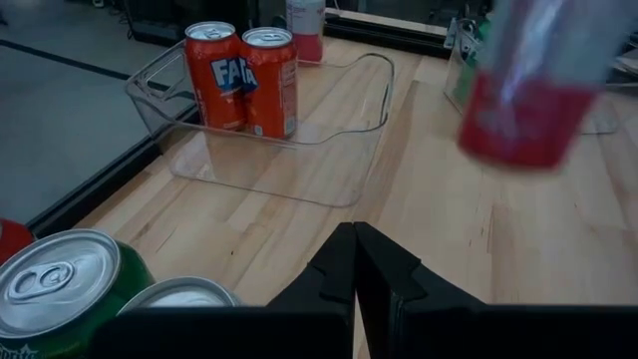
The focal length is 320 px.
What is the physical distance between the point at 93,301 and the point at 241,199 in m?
0.214

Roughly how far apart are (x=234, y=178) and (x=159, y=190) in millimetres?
86

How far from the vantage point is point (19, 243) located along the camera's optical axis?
0.169 meters

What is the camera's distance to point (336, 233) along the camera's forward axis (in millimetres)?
95

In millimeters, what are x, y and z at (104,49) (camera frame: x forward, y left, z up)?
(2550, 1733, 1063)

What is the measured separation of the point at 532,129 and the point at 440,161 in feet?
0.767

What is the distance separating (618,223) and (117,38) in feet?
11.051

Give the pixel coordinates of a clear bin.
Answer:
(329, 161)

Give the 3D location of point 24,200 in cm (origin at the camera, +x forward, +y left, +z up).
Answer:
(142.1, 132.1, -8.2)

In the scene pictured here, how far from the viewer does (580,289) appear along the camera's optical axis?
11.29 inches

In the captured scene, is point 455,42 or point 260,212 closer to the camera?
point 260,212

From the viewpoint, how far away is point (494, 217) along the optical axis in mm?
344

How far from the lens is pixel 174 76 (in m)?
0.373

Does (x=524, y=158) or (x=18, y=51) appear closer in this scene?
(x=524, y=158)

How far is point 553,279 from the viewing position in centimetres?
29.3

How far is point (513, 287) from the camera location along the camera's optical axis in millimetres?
286

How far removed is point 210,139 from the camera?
308mm

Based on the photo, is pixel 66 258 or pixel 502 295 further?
pixel 502 295
